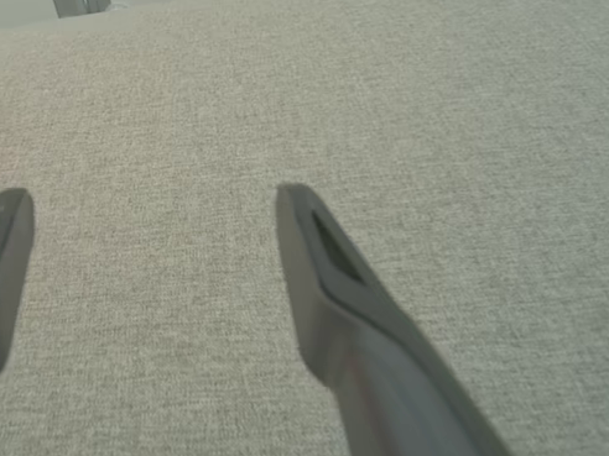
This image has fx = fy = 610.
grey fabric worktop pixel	(515, 124)
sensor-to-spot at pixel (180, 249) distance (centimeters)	23.1
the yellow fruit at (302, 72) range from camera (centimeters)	yellow fruit not found
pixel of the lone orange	lone orange not visible
